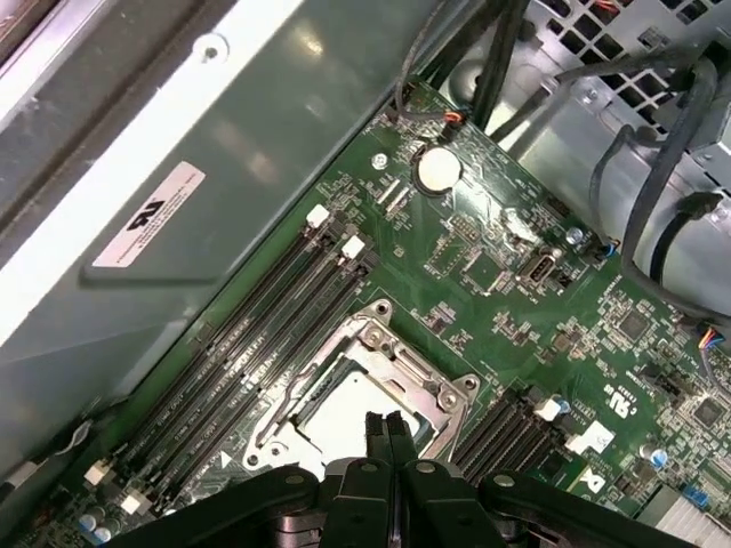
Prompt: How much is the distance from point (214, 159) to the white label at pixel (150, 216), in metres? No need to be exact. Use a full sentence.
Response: Point (214, 159) and the white label at pixel (150, 216) are 0.02 m apart.

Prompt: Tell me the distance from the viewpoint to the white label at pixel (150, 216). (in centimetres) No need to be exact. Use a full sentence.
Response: From the viewpoint of this photo, the white label at pixel (150, 216) is 10 cm away.

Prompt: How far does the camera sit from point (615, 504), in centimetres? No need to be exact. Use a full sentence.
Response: The range from the camera to point (615, 504) is 23 cm.

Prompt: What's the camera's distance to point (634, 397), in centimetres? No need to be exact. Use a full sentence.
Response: Point (634, 397) lies at roughly 22 cm from the camera.

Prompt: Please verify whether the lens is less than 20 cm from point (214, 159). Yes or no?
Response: Yes.

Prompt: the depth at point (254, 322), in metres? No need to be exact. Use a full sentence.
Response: Looking through the camera, point (254, 322) is about 0.21 m away.

